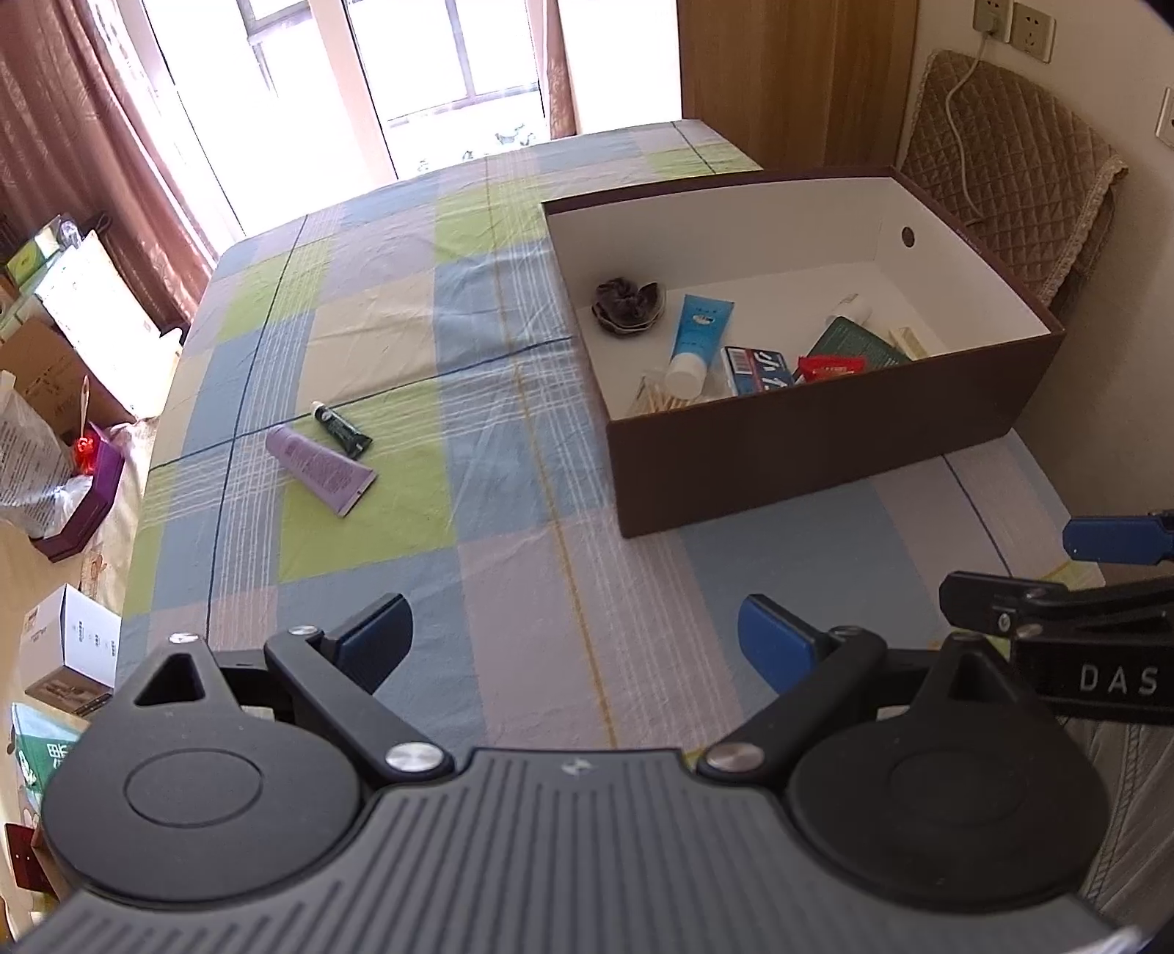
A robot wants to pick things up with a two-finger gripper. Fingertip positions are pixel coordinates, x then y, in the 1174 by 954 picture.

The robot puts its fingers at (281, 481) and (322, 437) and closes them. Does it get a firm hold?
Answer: Yes

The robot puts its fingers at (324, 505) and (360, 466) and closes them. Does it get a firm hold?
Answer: No

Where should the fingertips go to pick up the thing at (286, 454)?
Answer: [[291, 490], [332, 441]]

